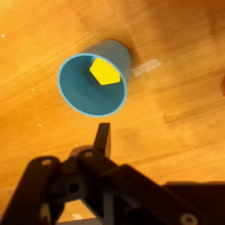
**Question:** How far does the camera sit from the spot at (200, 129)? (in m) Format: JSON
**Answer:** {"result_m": 0.339}

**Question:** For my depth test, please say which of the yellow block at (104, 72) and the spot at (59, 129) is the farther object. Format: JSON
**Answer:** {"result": "spot at (59, 129)"}

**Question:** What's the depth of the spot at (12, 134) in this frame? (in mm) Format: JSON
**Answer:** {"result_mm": 454}

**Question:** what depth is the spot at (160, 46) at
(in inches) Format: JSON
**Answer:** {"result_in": 11.2}

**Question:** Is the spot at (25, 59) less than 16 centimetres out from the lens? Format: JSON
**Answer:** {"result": false}

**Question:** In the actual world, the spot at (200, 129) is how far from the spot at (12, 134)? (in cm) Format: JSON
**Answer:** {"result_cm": 34.2}

